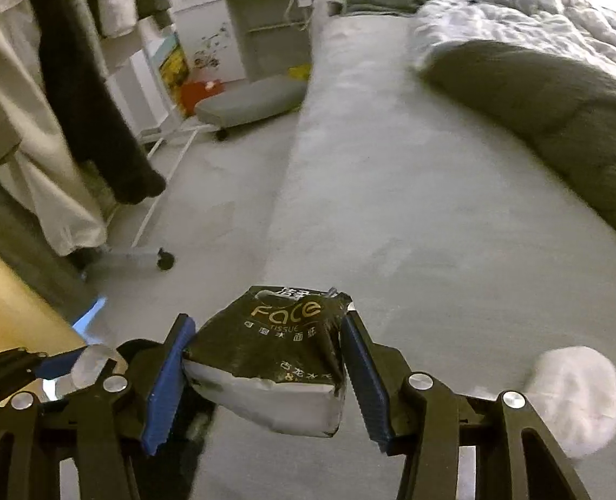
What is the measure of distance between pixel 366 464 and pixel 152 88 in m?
1.390

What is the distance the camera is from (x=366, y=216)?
0.921 feet

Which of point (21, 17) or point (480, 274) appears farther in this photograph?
point (21, 17)

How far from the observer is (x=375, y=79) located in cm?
46.4

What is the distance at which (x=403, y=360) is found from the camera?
0.090 metres

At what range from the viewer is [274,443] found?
0.565 ft

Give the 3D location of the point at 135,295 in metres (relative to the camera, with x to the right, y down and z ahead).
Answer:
(-0.456, 0.128, 0.799)

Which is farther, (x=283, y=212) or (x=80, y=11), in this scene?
(x=80, y=11)

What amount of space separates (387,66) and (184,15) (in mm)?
1266

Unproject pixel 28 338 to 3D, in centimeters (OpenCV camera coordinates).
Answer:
(-58.8, 20.5, 50.8)

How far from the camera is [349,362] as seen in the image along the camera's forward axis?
0.336 feet

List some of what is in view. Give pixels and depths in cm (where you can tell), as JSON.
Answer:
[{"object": "white crumpled wad", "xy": [577, 395]}, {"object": "grey blanket", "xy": [593, 126]}, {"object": "dark tissue pack", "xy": [279, 354], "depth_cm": 9.9}]

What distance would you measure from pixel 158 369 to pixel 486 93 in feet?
1.361

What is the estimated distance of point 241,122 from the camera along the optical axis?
3.977 feet

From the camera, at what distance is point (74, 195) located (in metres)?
0.502

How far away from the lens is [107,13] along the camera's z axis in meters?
0.626

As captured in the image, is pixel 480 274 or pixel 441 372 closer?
pixel 441 372

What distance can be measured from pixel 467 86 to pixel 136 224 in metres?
0.960
